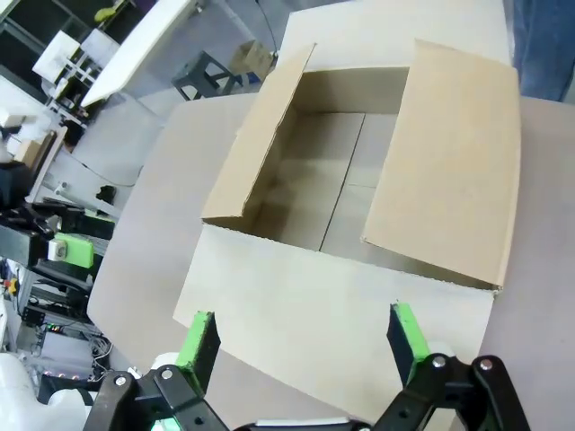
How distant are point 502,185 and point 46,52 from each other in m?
4.864

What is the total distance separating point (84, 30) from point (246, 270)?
6.102 metres

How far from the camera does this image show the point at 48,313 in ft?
5.183

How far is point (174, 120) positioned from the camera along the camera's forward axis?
0.771 m

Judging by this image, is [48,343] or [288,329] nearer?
[288,329]

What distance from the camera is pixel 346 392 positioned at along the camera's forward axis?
25.5cm

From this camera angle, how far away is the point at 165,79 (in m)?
2.997

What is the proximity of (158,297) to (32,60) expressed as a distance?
217.74 inches

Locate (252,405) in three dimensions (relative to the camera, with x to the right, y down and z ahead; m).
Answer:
(-0.048, 0.244, 0.391)

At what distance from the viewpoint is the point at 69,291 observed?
192.6cm

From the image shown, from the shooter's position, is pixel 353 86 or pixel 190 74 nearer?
pixel 353 86

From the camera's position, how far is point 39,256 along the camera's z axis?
0.209 meters

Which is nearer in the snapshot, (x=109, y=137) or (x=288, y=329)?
(x=288, y=329)

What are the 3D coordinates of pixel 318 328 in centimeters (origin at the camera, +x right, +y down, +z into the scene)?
(2.8, 9.6, 29.0)

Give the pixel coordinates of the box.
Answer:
[341, 305]

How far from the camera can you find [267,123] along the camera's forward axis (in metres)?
0.366

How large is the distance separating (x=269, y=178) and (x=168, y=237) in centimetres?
24.4

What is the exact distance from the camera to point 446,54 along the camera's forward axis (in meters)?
0.286
